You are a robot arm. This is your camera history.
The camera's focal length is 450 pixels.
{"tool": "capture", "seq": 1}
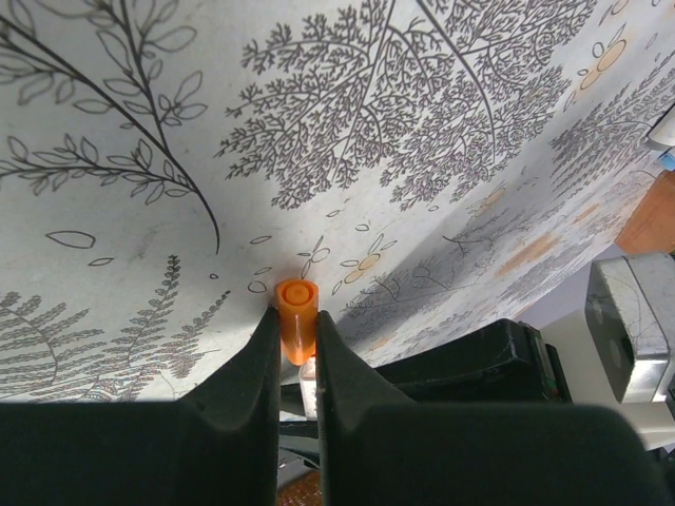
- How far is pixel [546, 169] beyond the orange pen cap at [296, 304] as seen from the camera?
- About 60 mm further away.
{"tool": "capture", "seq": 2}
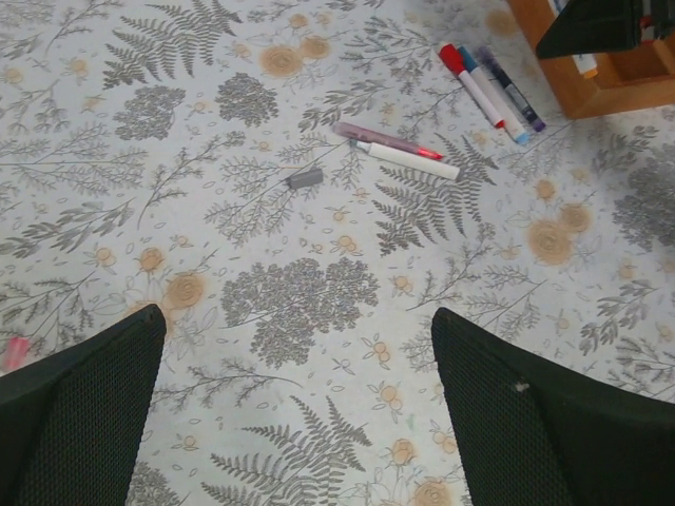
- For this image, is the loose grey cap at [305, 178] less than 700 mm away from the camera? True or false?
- true
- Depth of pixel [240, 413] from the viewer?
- 337 mm.
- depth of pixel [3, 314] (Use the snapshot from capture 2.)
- Roughly 327 mm from the viewpoint.
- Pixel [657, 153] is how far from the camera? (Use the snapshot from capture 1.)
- About 297 mm from the camera.
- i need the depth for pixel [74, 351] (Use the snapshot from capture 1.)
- Approximately 101 mm.
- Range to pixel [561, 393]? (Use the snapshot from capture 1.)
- I'd estimate 187 mm.
